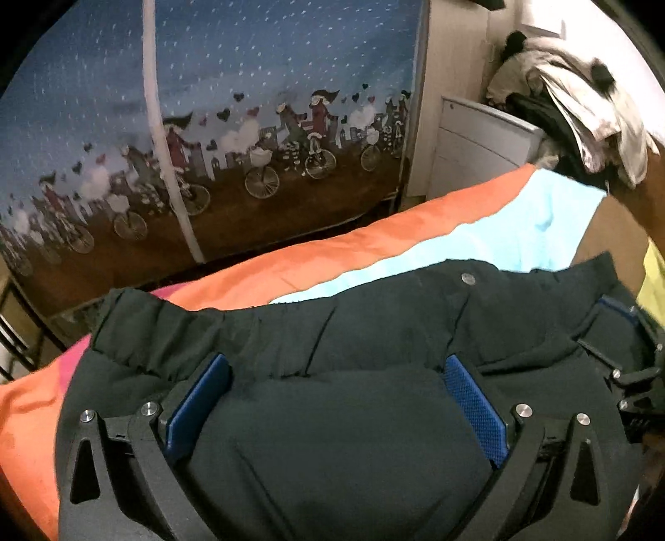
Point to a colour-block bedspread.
x=332, y=254
